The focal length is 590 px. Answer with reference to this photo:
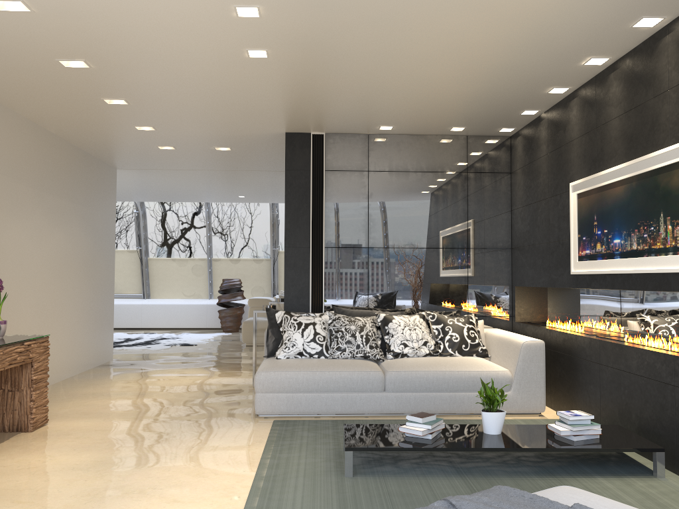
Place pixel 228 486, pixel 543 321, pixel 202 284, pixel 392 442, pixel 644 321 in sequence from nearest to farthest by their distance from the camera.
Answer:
pixel 228 486
pixel 392 442
pixel 644 321
pixel 543 321
pixel 202 284

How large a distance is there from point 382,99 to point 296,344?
8.13ft

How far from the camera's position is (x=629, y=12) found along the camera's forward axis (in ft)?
12.0

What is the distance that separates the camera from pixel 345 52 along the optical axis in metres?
4.32

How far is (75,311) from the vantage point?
24.5ft

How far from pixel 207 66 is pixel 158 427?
2954 mm

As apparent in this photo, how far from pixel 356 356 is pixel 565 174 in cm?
258

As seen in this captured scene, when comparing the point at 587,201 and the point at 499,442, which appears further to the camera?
the point at 587,201

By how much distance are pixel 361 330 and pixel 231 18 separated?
10.5ft

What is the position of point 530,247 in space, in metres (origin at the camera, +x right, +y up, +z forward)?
(2.01, 0.07, 6.19)

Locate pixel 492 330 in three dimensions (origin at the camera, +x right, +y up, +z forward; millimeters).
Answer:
(1659, -824, 6385)

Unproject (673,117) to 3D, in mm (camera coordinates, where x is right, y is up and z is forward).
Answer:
(2130, 874, 3752)

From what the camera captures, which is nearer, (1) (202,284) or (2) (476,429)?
(2) (476,429)

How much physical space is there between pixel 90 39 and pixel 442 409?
13.4ft

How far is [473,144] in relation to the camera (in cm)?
679

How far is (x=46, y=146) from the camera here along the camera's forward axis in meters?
6.60

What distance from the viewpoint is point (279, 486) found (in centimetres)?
346

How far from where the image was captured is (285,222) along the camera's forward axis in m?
6.65

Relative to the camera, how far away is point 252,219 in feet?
46.6

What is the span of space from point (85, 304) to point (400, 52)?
5589mm

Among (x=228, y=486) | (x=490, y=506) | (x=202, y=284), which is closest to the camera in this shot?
(x=490, y=506)

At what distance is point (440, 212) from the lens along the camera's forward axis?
6.74 metres

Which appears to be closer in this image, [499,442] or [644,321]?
[499,442]
